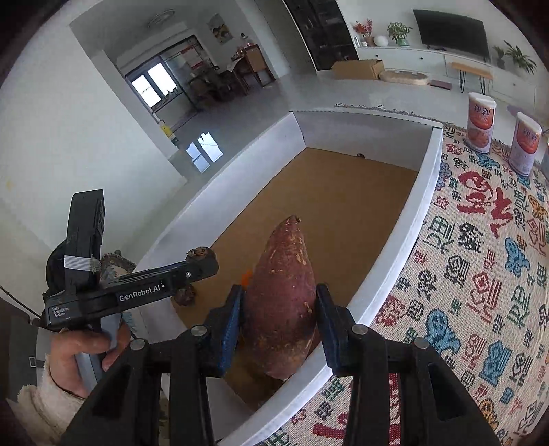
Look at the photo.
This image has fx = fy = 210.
Prompt: Need to know if the point at column 244, row 85 is further from the camera than the point at column 285, row 247.
A: No B: Yes
Response: B: Yes

Prompt: Please report the distance between the lens and the point at column 154, row 323.
A: 16.0 inches B: 9.9 inches
Response: B: 9.9 inches

Prompt: What's the camera depth reading for the point at column 363, row 65?
A: 47.0 inches B: 67.7 inches C: 140.0 inches D: 97.3 inches
Response: B: 67.7 inches

Prompt: In the actual world, the point at column 285, row 247 is how far from the point at column 259, row 193?
A: 12.8 inches B: 40.2 inches C: 18.7 inches D: 27.5 inches
Response: A: 12.8 inches

Prompt: Say the depth of the point at column 259, row 193.
A: 16.6 inches B: 7.9 inches C: 3.8 inches D: 34.8 inches
Response: A: 16.6 inches

Prompt: What's the distance from my viewpoint to the point at column 131, row 149?
A: 53.4 inches B: 24.9 inches
Response: A: 53.4 inches

